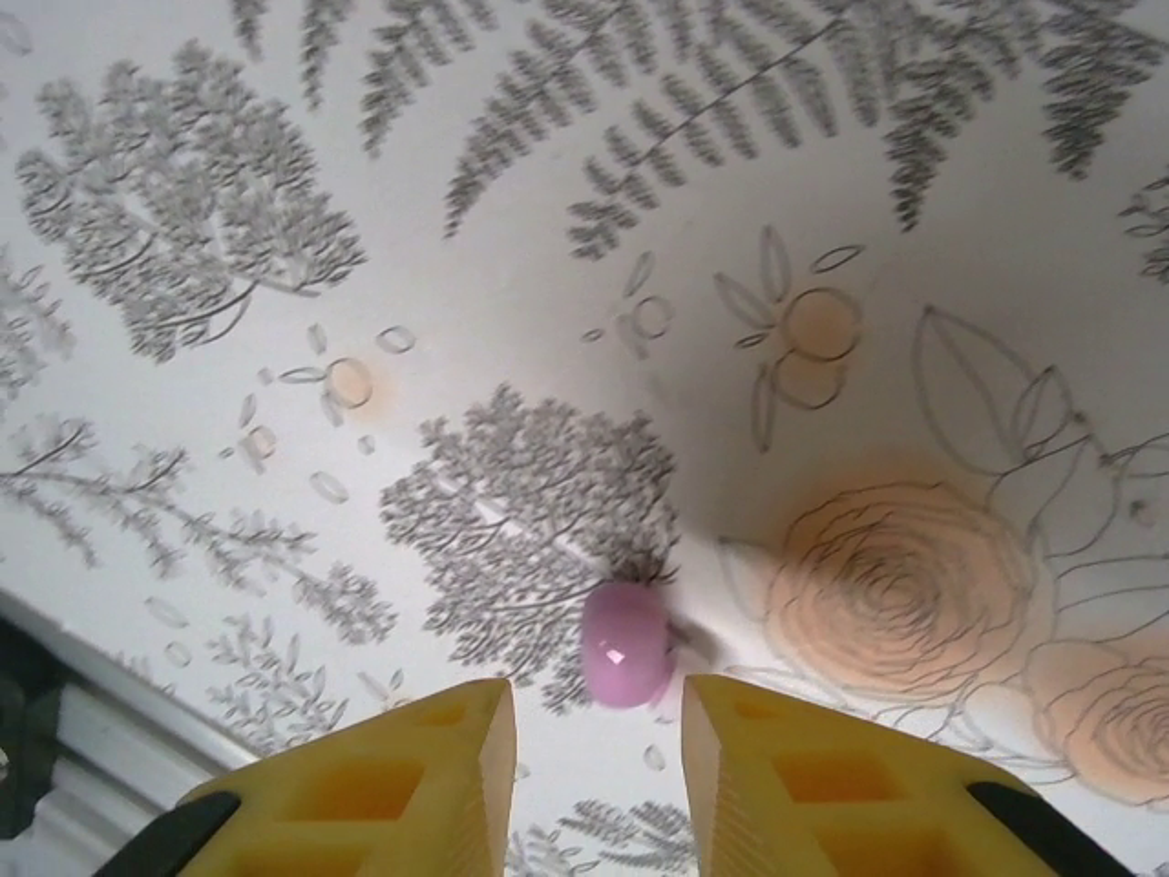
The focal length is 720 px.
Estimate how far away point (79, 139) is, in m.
0.131
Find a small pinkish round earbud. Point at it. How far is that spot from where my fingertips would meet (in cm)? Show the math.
Where the fingertips would meet: at (598, 709), depth ≈ 9.3 cm
Small pinkish round earbud: at (627, 662), depth ≈ 11.7 cm
Forward = object depth - fingertip depth = 11.7 - 9.3 = 2.4 cm
Right of the fingertips ≈ 0.5 cm
Down from the fingertips ≈ 0.1 cm
Total distance = √(forward² + right² + down²) = √(2.4² + 0.5² + 0.1²) = 2.5 cm
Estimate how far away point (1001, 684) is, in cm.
10.9
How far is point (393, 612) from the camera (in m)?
0.143
